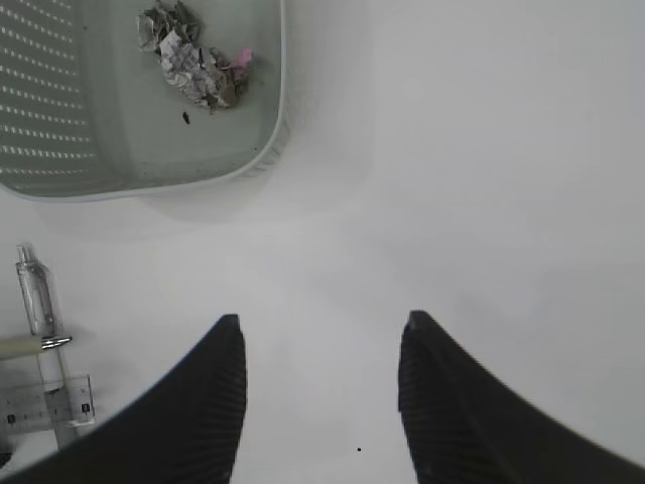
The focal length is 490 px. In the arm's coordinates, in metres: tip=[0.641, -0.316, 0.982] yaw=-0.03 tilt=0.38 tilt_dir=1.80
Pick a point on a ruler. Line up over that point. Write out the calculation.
Ruler: pixel (41, 407)
Going straight down, the gripper lands at: (343, 245)
Gap right in the image ≈ -0.192 m
Gap up in the image ≈ -0.104 m
Image right, in the arm's axes = (cos(yaw), sin(yaw)) = (cos(-0.03), sin(-0.03)) = (1.000, -0.030)
Image up, in the arm's axes = (-sin(yaw), cos(yaw)) = (0.030, 1.000)
Move = gap right * image right + gap up * image up = -0.192 * (1.000, -0.030) + (-0.104) * (0.030, 1.000) = (-0.195, -0.098) m
Goal = tip + move = (0.641, -0.316) + (-0.195, -0.098) = (0.446, -0.414) m
Distance to move = sqrt((-0.195)^2 + (-0.098)^2) = 0.218 m
Lined up before the move (within 0.02 m)? 0.218 >= 0.02, so no
